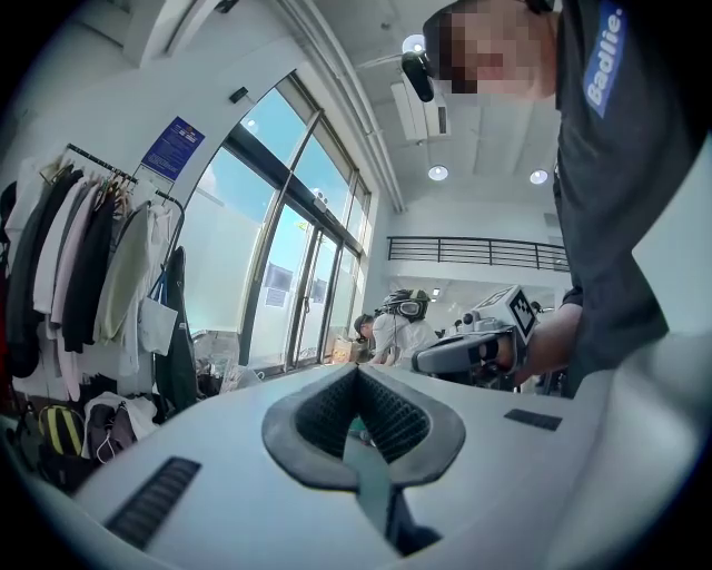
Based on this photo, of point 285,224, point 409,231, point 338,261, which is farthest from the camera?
point 409,231

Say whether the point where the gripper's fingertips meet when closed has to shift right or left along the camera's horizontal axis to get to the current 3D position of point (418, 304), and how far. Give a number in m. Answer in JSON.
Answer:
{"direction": "right", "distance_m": 0.449}

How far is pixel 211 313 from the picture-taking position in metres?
1.395

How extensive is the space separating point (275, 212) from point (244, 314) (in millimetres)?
1323

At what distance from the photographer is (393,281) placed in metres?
5.225

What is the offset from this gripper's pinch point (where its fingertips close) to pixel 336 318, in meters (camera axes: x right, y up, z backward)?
(-0.453, -0.703, -3.305)

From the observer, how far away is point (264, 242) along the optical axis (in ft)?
6.077

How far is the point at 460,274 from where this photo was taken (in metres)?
4.096

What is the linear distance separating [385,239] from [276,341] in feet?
13.546

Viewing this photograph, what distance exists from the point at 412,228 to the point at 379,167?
2.092 m

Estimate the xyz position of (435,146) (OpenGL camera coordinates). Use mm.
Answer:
(2198, 3869, -3713)

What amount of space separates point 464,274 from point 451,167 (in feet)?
11.003

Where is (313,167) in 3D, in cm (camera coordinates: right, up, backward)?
(-78.3, 201.9, -254.0)

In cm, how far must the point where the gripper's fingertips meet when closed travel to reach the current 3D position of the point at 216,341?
208.1

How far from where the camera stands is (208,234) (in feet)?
4.307

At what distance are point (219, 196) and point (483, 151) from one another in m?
6.150

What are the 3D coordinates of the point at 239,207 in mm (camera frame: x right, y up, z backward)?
(-1344, 856, -1580)

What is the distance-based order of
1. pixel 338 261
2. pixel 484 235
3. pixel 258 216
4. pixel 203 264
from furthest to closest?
pixel 484 235
pixel 338 261
pixel 258 216
pixel 203 264

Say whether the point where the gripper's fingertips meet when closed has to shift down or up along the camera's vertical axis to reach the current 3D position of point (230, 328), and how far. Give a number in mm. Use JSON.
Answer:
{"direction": "down", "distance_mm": 467}

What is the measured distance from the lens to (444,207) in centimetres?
466.5

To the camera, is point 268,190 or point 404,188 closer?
point 268,190

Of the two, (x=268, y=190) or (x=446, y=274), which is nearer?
(x=268, y=190)

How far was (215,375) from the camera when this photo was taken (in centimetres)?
123.1

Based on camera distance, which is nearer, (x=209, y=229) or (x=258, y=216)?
(x=209, y=229)

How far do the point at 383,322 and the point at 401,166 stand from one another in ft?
17.552

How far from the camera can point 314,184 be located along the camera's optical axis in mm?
2612

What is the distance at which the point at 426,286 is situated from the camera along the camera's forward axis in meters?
4.986
